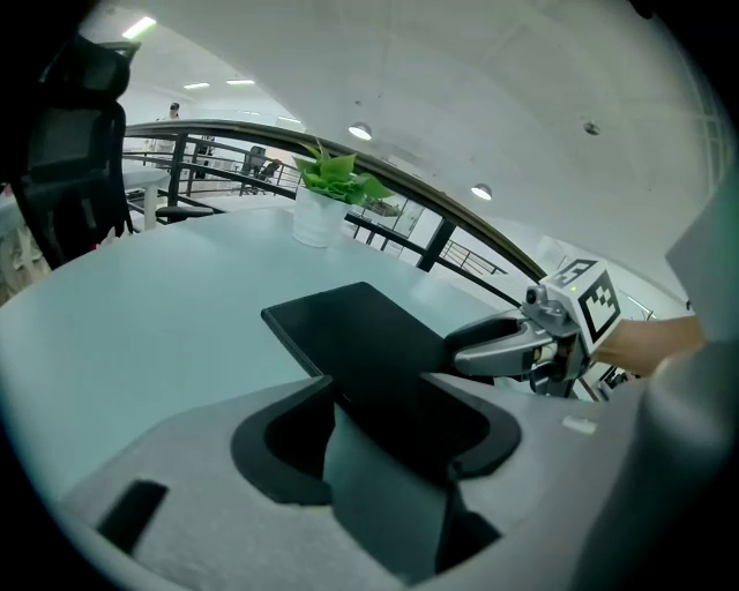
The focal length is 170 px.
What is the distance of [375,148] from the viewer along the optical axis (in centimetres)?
467.6

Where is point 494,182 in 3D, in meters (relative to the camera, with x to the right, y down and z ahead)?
(3.375, -3.068, 3.878)

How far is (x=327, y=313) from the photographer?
0.445ft

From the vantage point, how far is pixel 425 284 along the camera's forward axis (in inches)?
17.06

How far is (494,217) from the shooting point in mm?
4115

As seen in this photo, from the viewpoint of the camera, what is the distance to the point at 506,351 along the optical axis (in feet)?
0.443

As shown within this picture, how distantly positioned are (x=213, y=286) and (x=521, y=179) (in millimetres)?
5368

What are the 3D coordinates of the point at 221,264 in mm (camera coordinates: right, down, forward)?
(-180, -31, 164)

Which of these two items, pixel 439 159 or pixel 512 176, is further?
pixel 439 159

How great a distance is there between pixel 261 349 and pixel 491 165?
5449mm

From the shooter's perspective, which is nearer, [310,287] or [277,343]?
[277,343]

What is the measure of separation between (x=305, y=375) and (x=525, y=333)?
21.0 centimetres

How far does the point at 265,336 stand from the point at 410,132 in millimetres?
5690

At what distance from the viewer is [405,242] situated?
70.8cm

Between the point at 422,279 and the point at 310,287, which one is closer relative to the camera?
the point at 310,287

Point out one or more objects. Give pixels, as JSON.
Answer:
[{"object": "notebook", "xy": [357, 335]}]

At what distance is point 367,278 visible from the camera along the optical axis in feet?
1.013

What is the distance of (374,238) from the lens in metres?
7.067
